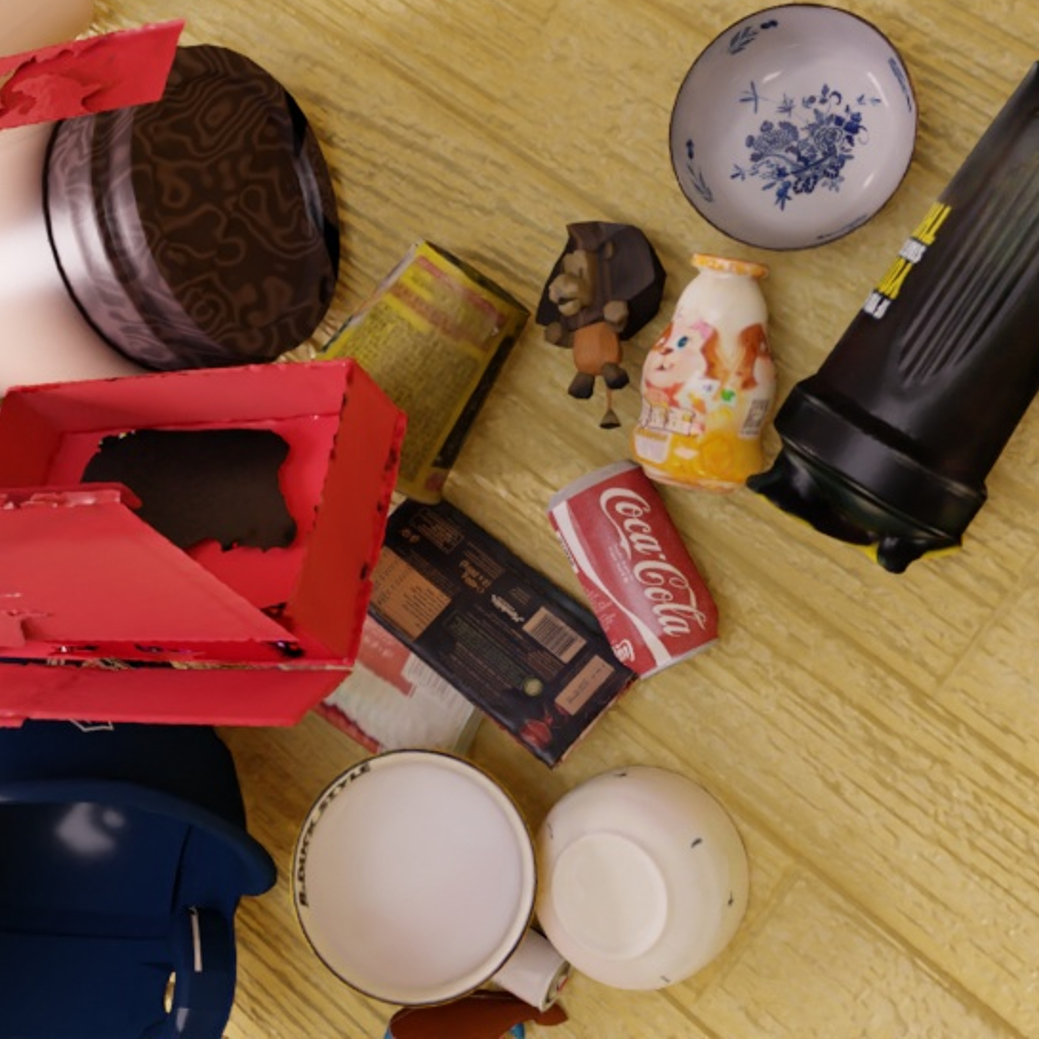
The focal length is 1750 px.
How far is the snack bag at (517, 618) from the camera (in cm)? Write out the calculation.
Opposite edges: (389, 514), (614, 702)
Actual size ≈ 14.6 cm
Apparent size = √((614 - 389)² + (702 - 514)²) = 293 px
Distance from the camera = focal length × actual size / apparent size = 1750 × 14.6 / 293 = 87.2 cm
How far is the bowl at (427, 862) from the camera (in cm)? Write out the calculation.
Opposite edges: (413, 750), (413, 1006)
Actual size ≈ 12.4 cm
Apparent size = 1006 - 750 = 256 px
Distance from the camera = focal length × actual size / apparent size = 1750 × 12.4 / 256 = 84.8 cm
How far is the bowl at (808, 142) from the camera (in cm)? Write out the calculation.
Opposite edges: (668, 127), (918, 127)
Actual size ≈ 11.5 cm
Apparent size = 918 - 668 = 250 px
Distance from the camera = focal length × actual size / apparent size = 1750 × 11.5 / 250 = 80.5 cm
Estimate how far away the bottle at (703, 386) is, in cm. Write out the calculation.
Opposite edges: (729, 257), (694, 488)
Actual size ≈ 11.0 cm
Apparent size = √((729 - 694)² + (488 - 257)²) = 234 px
Distance from the camera = focal length × actual size / apparent size = 1750 × 11.0 / 234 = 82.3 cm
